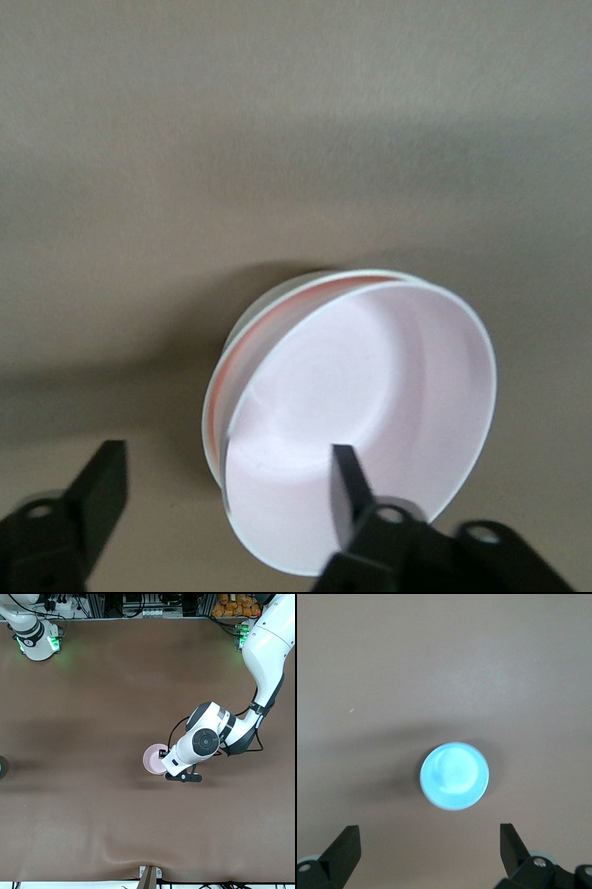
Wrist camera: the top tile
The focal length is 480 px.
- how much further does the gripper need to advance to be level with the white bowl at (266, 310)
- 0.8cm
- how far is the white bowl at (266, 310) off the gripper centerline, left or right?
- right by 1.3cm
